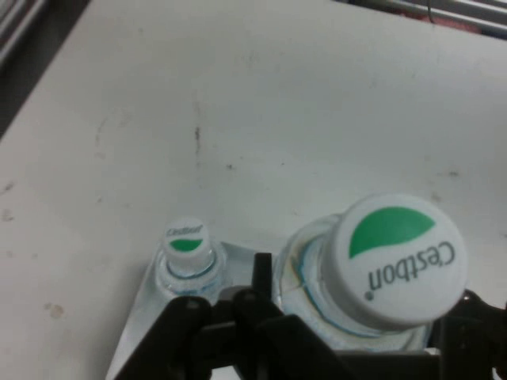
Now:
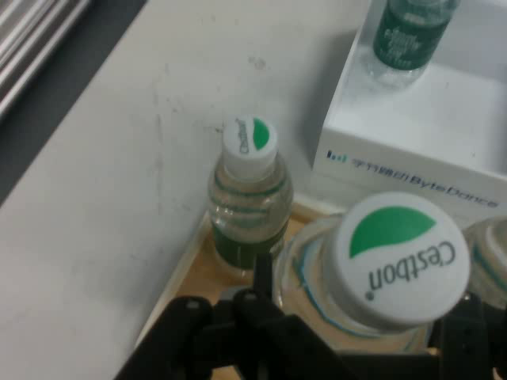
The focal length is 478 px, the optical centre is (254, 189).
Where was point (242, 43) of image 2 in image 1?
[43, 287]
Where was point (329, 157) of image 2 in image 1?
out of view
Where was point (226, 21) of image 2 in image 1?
[28, 260]
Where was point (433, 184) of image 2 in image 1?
out of view
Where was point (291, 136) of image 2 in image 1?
out of view
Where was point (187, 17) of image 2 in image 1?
out of view
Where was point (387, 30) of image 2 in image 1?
hidden
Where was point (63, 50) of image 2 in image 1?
out of view
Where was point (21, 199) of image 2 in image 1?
out of view
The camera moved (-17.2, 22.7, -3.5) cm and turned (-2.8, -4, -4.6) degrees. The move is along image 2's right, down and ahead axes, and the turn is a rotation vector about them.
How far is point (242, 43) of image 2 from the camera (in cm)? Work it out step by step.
Same point in image 1: (43, 287)
Lens distortion: small
With the camera's turn undone = (43, 287) rotated by (2.8, 4, 4.6) degrees = (77, 245)
Shift in y = 245 - 43 = 202 px
Pixels from centre = 245 - 189 = 56 px
Depth = (focal length * move down - pixels from centre * move ahead) / shift = (478 * 22.7 - 56 * (-3.5)) / 202 = (10850.6 - (-196)) / 202 = 11046.6 / 202 = 54.7 cm
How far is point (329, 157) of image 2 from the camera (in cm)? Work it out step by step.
Same point in image 1: out of view, so can't triangulate
Estimated depth: about 44.1 cm
